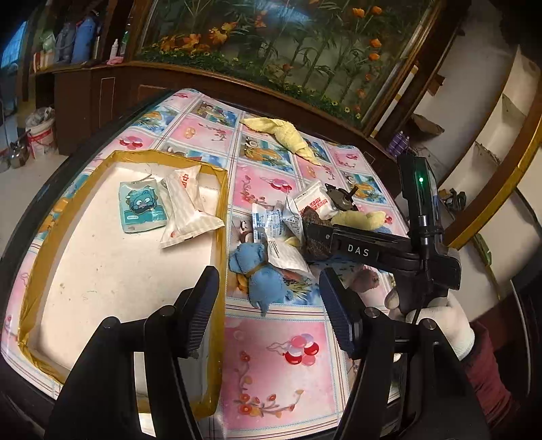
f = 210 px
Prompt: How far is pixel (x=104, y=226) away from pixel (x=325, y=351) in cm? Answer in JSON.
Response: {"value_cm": 30.3}

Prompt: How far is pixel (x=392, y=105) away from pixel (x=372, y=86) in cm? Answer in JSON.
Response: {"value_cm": 28.5}

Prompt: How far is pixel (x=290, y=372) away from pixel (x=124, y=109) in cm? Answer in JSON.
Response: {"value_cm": 163.6}

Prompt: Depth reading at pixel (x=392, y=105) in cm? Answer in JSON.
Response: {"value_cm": 129.7}

